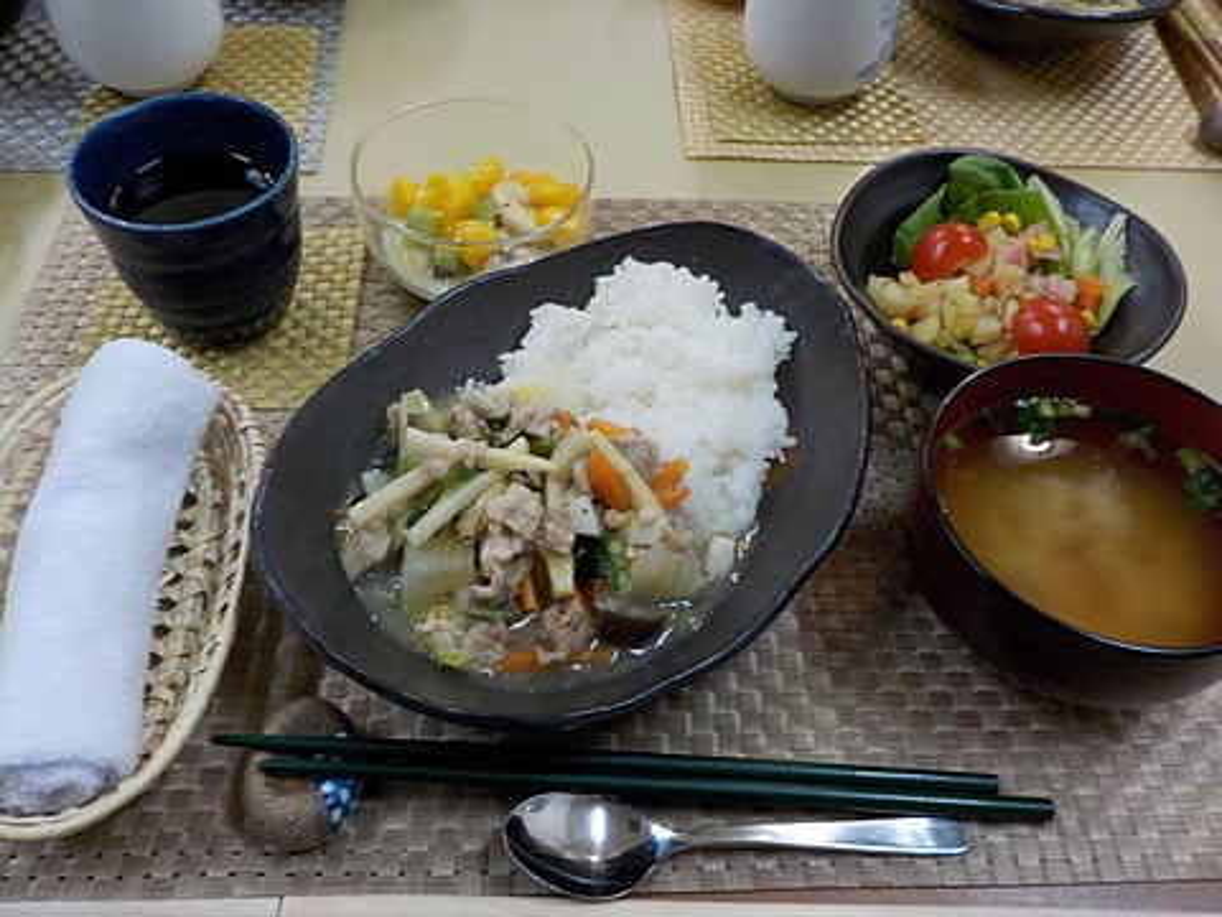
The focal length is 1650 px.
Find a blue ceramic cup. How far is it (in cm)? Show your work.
Location: (197, 210)
Edges: (136, 105), (266, 329)
Size in the image = √((266 - 136)² + (329 - 105)²) = 259 px
Real size ≈ 9.4 cm
Distance from the camera = focal length × real size / size in the image = 1650 × 9.4 / 259 = 59.9 cm
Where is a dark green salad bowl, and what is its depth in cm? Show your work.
Location: (1078, 202)
Edges: (833, 225), (1187, 296)
Size in the image = √((1187 - 833)² + (296 - 225)²) = 361 px
Real size ≈ 13.5 cm
Distance from the camera = focal length × real size / size in the image = 1650 × 13.5 / 361 = 61.7 cm
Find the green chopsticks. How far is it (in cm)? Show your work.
Location: (647, 773)
Edges: (220, 742), (1052, 803)
Size in the image = √((1052 - 220)² + (803 - 742)²) = 834 px
Real size ≈ 24.8 cm
Distance from the camera = focal length × real size / size in the image = 1650 × 24.8 / 834 = 49.1 cm
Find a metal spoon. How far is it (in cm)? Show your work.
Location: (640, 844)
Edges: (507, 844), (966, 834)
Size in the image = √((966 - 507)² + (844 - 834)²) = 459 px
Real size ≈ 13.4 cm
Distance from the camera = focal length × real size / size in the image = 1650 × 13.4 / 459 = 48.2 cm
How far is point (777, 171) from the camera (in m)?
0.72
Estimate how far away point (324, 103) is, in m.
0.75
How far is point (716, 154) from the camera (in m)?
0.73
